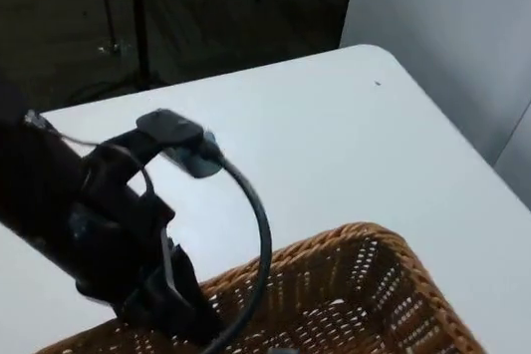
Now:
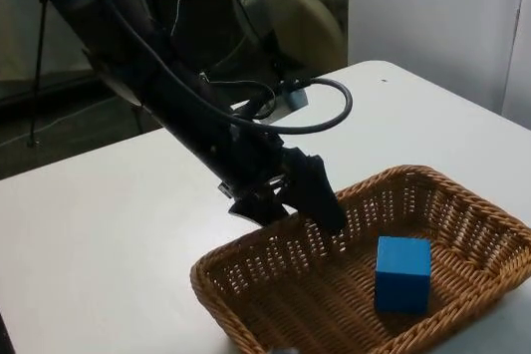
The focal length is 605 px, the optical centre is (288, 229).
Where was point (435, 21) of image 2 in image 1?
[455, 21]
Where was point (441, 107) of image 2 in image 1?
[433, 141]
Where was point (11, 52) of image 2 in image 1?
out of view
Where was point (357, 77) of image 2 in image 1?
[347, 67]
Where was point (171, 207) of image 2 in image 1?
hidden
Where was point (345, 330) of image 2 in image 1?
out of view
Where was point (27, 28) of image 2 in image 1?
out of view
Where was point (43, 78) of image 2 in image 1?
out of view
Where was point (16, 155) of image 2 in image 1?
out of view
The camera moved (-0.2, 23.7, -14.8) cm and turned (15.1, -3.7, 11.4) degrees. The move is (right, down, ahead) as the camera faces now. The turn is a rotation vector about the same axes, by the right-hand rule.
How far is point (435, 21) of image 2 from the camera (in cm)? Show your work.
Same point in image 1: (455, 21)
Lens distortion: small
With the camera's turn undone = (455, 21) rotated by (-15.1, 3.7, -11.4) degrees = (459, 154)
Disparity in y = 154 - 21 = 133 px
Pixels from centre = 154 - 229 = -75 px
Depth = (focal length × move down - pixels from centre × move ahead) / disparity = (605 × 23.7 - (-75) × (-14.8)) / 133 = (14338.5 - 1110) / 133 = 13228.5 / 133 = 99.5 cm
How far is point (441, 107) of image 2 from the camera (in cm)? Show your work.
Same point in image 1: (433, 141)
Lens distortion: small
With the camera's turn undone = (433, 141) rotated by (-15.1, 3.7, -11.4) degrees = (469, 269)
Disparity in y = 269 - 107 = 162 px
Pixels from centre = 269 - 229 = 40 px
Depth = (focal length × move down - pixels from centre × move ahead) / disparity = (605 × 23.7 - 40 × (-14.8)) / 162 = (14338.5 - (-592)) / 162 = 14930.5 / 162 = 92.2 cm
